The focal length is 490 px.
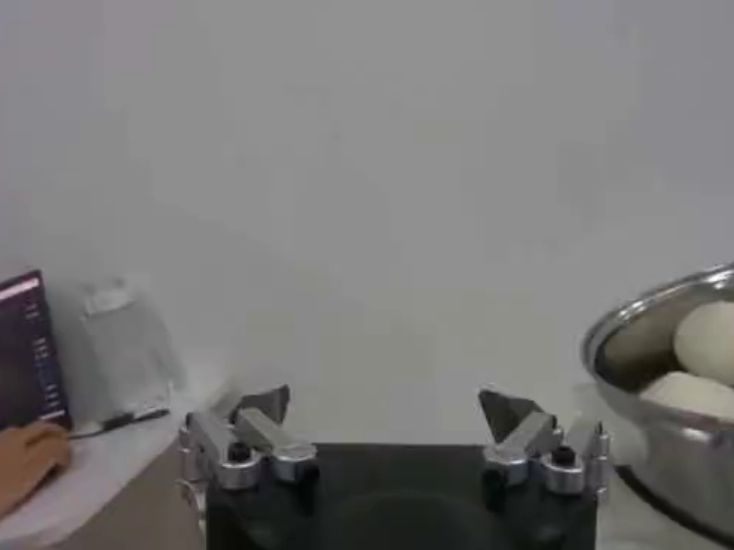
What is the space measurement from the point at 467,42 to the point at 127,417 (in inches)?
26.71

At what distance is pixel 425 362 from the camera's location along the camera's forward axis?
2.340 ft

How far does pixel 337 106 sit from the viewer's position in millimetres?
660

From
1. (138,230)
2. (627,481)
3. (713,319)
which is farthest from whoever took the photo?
(138,230)

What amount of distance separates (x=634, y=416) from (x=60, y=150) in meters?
0.82

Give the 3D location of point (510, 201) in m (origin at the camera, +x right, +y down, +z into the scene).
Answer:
(0.187, -0.096, 0.642)

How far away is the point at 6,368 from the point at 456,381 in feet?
2.25

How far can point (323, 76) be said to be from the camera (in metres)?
0.66

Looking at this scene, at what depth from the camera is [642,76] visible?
0.58 meters

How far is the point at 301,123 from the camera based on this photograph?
2.209ft

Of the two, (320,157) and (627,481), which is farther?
(320,157)

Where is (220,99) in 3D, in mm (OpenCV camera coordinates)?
(-205, -246, 687)

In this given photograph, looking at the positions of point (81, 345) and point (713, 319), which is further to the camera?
point (81, 345)

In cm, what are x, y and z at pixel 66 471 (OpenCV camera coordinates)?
(-34.7, 22.7, 56.2)

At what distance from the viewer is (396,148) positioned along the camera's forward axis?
65.7 cm

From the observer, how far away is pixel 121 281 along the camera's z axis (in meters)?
0.72

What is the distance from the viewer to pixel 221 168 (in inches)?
27.85

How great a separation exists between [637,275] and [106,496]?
65.4 cm

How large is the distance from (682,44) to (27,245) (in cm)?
96.4

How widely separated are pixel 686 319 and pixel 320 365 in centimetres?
48.3

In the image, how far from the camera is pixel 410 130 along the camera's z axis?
0.65m

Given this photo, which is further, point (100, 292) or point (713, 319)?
point (100, 292)

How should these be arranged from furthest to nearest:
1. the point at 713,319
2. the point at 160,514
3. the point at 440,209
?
the point at 440,209
the point at 160,514
the point at 713,319
